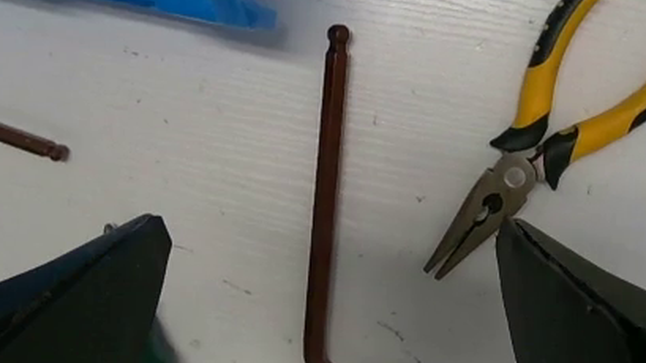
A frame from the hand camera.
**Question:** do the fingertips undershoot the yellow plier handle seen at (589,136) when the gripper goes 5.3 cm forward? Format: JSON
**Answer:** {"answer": true}

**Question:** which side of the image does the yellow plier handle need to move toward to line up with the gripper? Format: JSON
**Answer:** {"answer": "left"}

